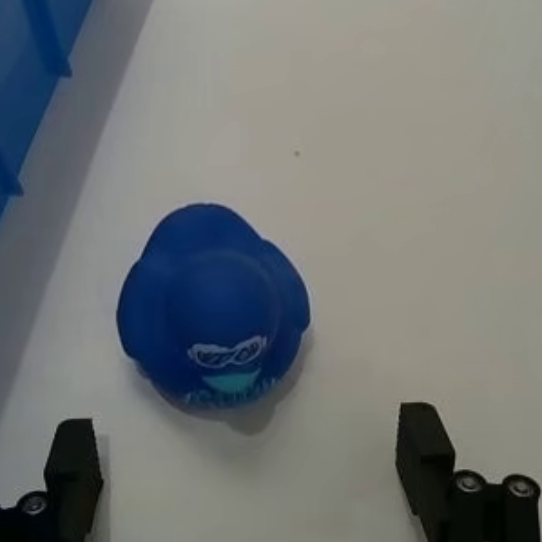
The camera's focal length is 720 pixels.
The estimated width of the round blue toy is 1.8 inches.
